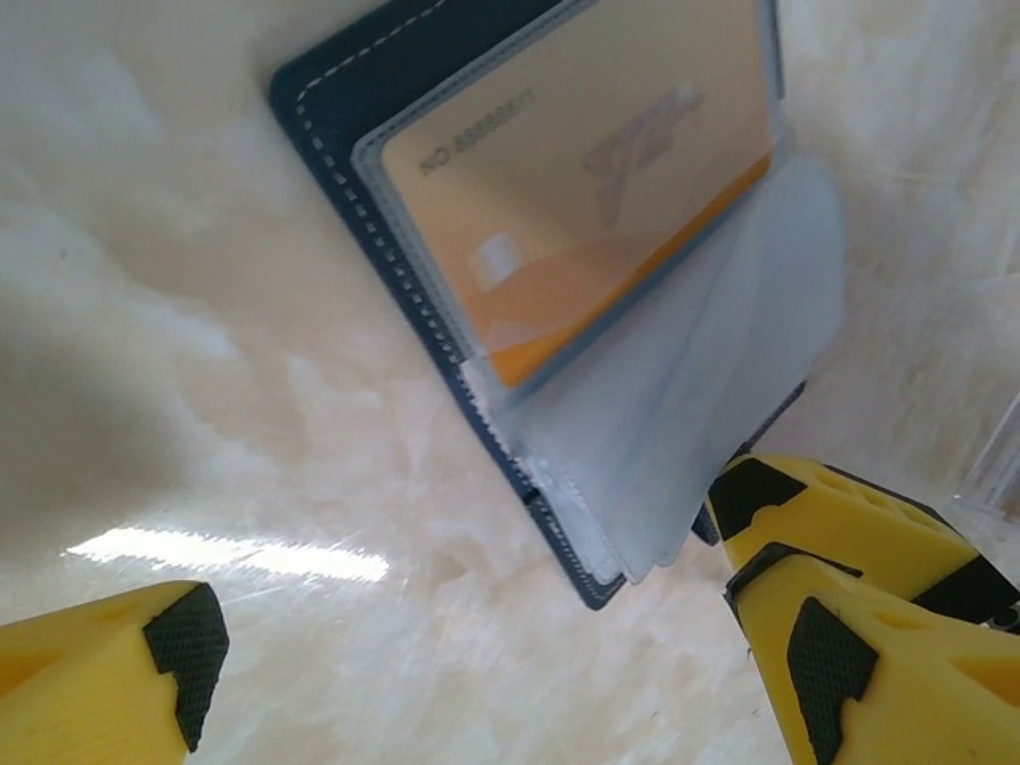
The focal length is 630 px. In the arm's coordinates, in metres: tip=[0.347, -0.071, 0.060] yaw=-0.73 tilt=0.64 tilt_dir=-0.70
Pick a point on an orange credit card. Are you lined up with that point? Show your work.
Orange credit card: pixel (558, 179)
Going straight down, the gripper lands at: (369, 478)
Offset right in the picture ≈ 0.038 m
Offset up in the picture ≈ 0.057 m
Picture right, in the arm's axes = (cos(yaw), sin(yaw)) = (cos(-0.73), sin(-0.73)) = (0.745, -0.667)
Picture up, in the arm's axes = (-sin(yaw), cos(yaw)) = (0.667, 0.745)
Move = offset right × picture right + offset up × picture up = 0.038 × (0.745, -0.667) + 0.057 × (0.667, 0.745) = (0.066, 0.017) m
New position = tip + move = (0.347, -0.071) + (0.066, 0.017) = (0.413, -0.054) m
Length of the move = √(0.066² + 0.017²) = 0.068 m
Lined up (within 0.02 m)? 0.068 ≥ 0.02, so no
